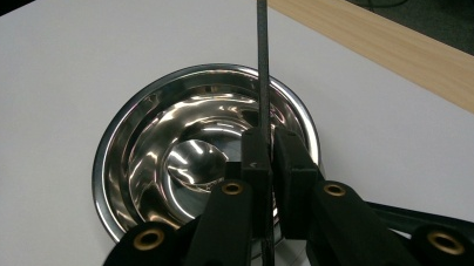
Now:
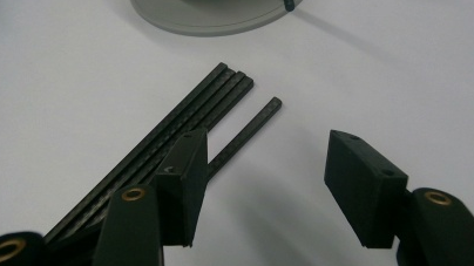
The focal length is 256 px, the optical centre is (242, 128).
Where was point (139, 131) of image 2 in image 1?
out of view
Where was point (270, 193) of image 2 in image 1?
out of view
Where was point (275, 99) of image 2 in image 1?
out of view
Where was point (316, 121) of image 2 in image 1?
out of view
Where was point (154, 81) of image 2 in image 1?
out of view
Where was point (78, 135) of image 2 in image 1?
out of view
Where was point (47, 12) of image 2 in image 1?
[25, 219]
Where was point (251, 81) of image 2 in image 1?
out of view
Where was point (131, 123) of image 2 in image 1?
out of view
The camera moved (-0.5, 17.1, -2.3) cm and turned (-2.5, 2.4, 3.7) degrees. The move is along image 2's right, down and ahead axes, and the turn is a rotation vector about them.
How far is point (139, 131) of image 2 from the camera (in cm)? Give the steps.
Same point in image 1: out of view, so can't triangulate
Estimated depth ≈ 15.3 cm
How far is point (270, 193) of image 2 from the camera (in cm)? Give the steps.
Same point in image 1: out of view, so can't triangulate
Estimated depth ≈ 13.0 cm
